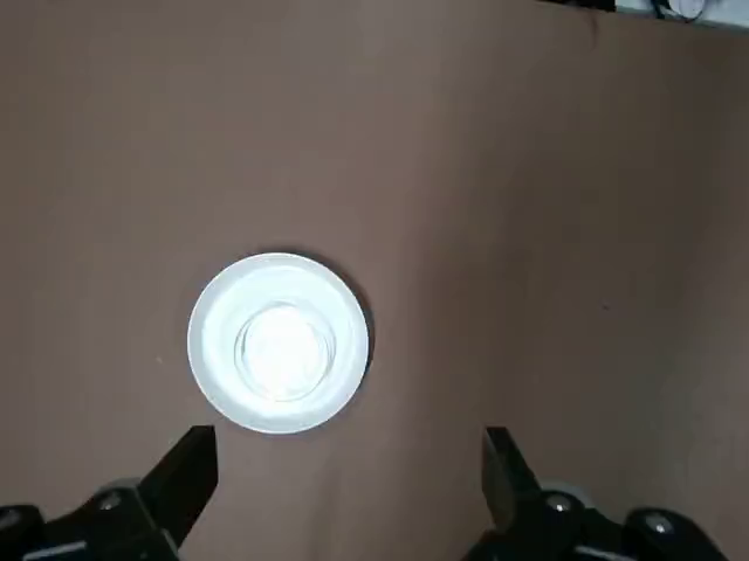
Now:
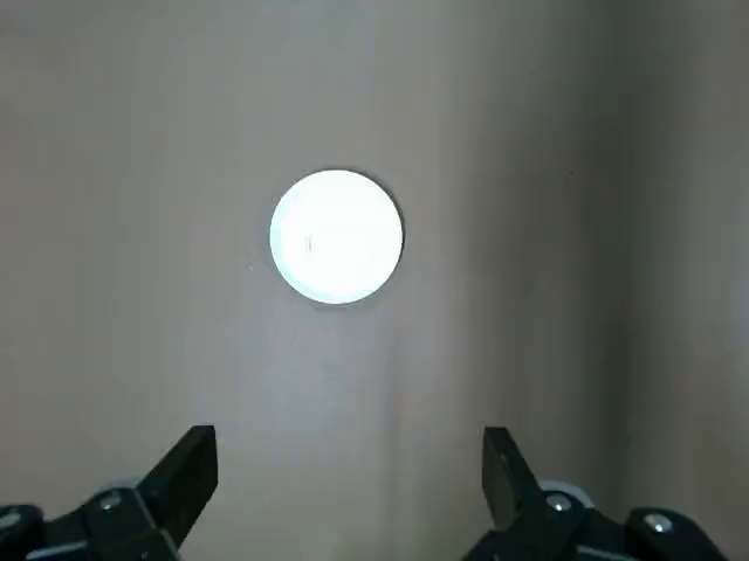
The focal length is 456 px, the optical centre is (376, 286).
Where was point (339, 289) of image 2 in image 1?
[272, 412]
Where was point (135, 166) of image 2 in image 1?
[22, 197]
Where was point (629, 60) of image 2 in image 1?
[704, 174]
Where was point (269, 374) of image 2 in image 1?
hidden
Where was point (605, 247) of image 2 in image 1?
[635, 412]
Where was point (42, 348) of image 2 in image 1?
out of view
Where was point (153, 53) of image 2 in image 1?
[73, 51]
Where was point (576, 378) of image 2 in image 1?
out of view
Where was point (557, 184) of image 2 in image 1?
[586, 319]
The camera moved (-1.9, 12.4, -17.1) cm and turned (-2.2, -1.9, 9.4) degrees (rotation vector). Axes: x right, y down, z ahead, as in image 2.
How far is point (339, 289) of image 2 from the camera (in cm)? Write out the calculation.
In image 1: (272, 412)
Lens distortion: small
With the camera's turn undone = (272, 412) rotated by (2.2, 1.9, -9.4) degrees = (309, 406)
Parallax in y = 406 - 289 = 117 px
Pixels from centre = 406 - 286 = 120 px
Depth = (focal length * move down - pixels from centre * move ahead) / parallax = (456 * 12.4 - 120 * (-17.1)) / 117 = (5654.4 - (-2052)) / 117 = 7706.4 / 117 = 65.9 cm
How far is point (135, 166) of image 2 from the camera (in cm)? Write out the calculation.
In image 1: (22, 197)
Lens distortion: small
With the camera's turn undone = (22, 197) rotated by (2.2, 1.9, -9.4) degrees = (33, 238)
Parallax in x = 33 - 135 = -102 px
Pixels from centre = 33 - 376 = -343 px
Depth = (focal length * move right - pixels from centre * move ahead) / parallax = (456 * (-1.9) - (-343) * (-17.1)) / (-102) = (-866.4 - 5865.3) / (-102) = -6731.7 / (-102) = 66.0 cm
